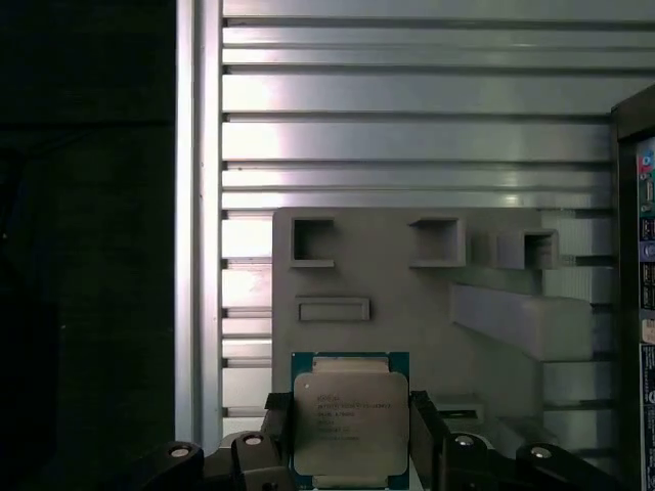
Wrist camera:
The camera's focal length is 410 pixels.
**Taking 50 centimetres as the threshold, is the point at (422, 366) beyond it from the camera?**
no

**Which is closer to where the photo was taken from, the point at (64, 138) or the point at (432, 384)?**
the point at (432, 384)

**How far apart, point to point, are the cpu @ (350, 423) and the point at (132, 227)?**
115.6 centimetres

**Judging from the image, how far is the point at (85, 217) from the grey plastic fixture @ (409, 297)?**
112.6 centimetres

